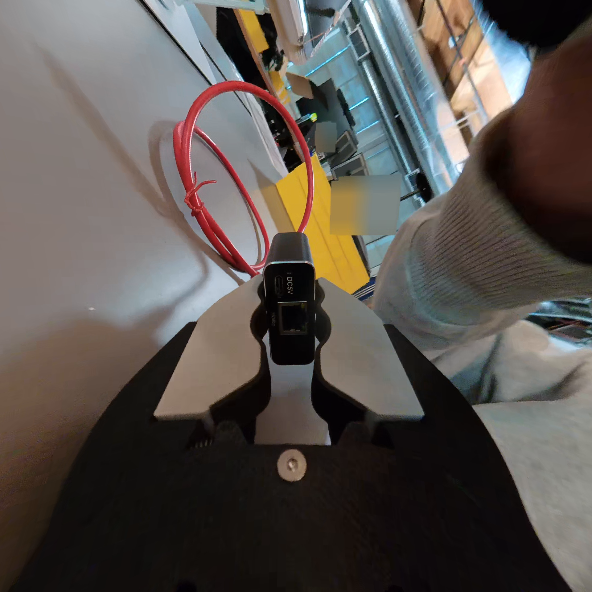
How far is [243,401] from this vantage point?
6.8cm

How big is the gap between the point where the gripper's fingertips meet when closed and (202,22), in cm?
67.1

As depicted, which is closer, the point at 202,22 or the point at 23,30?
the point at 23,30

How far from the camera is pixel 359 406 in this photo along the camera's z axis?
6.5 cm

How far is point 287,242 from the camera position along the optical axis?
0.124m

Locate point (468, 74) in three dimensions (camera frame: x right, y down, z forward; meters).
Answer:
(2.222, -2.848, 3.193)

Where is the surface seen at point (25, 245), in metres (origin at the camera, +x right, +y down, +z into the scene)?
(-0.090, -0.017, 0.082)

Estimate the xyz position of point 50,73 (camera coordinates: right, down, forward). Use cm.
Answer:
(-11.6, -10.5, 11.7)

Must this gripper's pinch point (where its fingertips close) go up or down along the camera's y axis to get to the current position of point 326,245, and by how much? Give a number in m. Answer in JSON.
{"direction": "up", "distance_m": 0.096}

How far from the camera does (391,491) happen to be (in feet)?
0.152

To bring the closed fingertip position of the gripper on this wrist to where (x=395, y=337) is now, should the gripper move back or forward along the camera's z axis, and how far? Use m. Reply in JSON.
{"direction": "back", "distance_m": 0.058}

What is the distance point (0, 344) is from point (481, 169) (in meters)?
0.183

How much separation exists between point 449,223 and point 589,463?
0.298 metres

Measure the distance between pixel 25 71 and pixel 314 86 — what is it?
9.302ft

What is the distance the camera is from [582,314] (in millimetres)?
2603

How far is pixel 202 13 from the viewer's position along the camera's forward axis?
189.8 cm

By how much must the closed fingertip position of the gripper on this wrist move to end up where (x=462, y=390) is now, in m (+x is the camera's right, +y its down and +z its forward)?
(0.240, 0.145, 0.212)

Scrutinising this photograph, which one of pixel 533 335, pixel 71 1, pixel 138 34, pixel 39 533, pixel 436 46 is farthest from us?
pixel 436 46

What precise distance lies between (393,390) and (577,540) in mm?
311

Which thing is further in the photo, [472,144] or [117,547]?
[472,144]

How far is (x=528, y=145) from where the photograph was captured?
9.2 centimetres

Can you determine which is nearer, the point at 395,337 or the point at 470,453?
the point at 470,453

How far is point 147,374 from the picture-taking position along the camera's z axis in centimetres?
7.3

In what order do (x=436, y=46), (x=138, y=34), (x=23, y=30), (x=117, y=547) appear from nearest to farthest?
(x=117, y=547) < (x=23, y=30) < (x=138, y=34) < (x=436, y=46)

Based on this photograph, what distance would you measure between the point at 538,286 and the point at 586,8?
0.331ft

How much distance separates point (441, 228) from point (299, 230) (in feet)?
0.472

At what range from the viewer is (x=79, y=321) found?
0.088m
